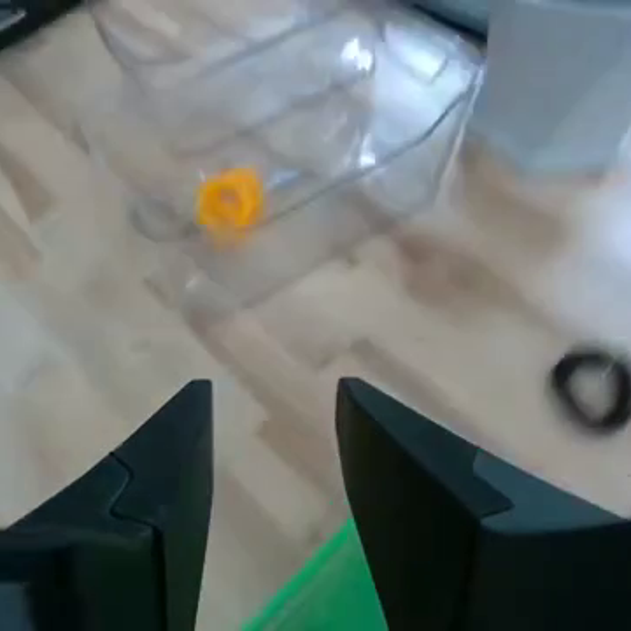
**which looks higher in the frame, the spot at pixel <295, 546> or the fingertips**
In the frame, the fingertips appear higher than the spot at pixel <295, 546>.

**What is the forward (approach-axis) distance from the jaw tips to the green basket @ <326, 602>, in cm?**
12.6 centimeters from the fingertips.

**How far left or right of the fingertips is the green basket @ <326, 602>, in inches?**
1.5 inches right, roughly.

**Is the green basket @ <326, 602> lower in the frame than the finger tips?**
Yes.

